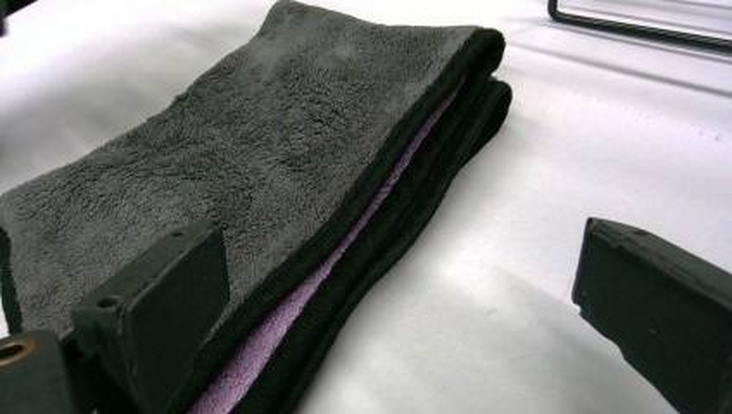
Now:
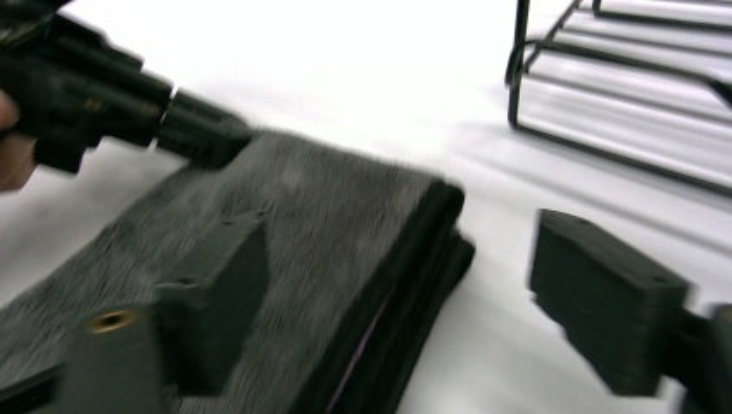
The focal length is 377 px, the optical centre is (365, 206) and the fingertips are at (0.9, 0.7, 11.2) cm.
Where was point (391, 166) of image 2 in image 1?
[437, 27]
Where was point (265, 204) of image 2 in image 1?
[318, 72]
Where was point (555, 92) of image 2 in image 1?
out of view
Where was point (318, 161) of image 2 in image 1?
[368, 34]
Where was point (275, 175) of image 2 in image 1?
[328, 48]
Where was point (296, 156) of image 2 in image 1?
[347, 32]
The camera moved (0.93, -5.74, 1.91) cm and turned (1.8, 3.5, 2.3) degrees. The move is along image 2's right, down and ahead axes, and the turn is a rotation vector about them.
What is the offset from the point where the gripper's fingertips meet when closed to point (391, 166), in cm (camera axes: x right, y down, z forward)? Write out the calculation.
Same point in image 1: (437, 27)
Lens distortion: small
Without the rotation = (437, 27) rotated by (-1.8, -3.5, -2.3) degrees = (406, 41)
Disparity in y = 41 - 166 = -125 px
Pixels from centre = 41 - 206 = -165 px
Depth = (focal length · move down - pixels from centre · move ahead) / disparity = (377 · (-5.74) - (-165) · 1.91) / (-125) = (-2163.98 - (-315.15)) / (-125) = -1848.83 / (-125) = 14.8 cm
Right of the camera = (x - centre x) · depth / focal length = (391 - 365) · 14.8 / 377 = 1.0 cm
Down from the camera = (y - centre y) · depth / focal length = (166 - 206) · 14.8 / 377 = -1.6 cm
From the fingertips = (right, down, depth) - fingertips = (1.0, -1.6, 14.8) - (0.9, 0.7, 11.2) = (0.1, -2.3, 3.6) cm
Between the fingers? no
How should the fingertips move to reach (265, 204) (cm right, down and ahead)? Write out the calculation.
Same point in image 1: (318, 72)
Lens distortion: small
Without the rotation = (318, 72) rotated by (-1.8, -3.5, -2.3) degrees = (290, 86)
Disparity in y = 86 - 204 = -118 px
Pixels from centre = 86 - 206 = -120 px
Depth = (focal length · move down - pixels from centre · move ahead) / disparity = (377 · (-5.74) - (-120) · 1.91) / (-118) = (-2163.98 - (-229.2)) / (-118) = -1934.78 / (-118) = 16.4 cm
Right of the camera = (x - centre x) · depth / focal length = (265 - 365) · 16.4 / 377 = -4.4 cm
Down from the camera = (y - centre y) · depth / focal length = (204 - 206) · 16.4 / 377 = -0.1 cm
From the fingertips = (right, down, depth) - fingertips = (-4.4, -0.1, 16.4) - (0.9, 0.7, 11.2) = (-5.3, -0.8, 5.2) cm
Between the fingers? no
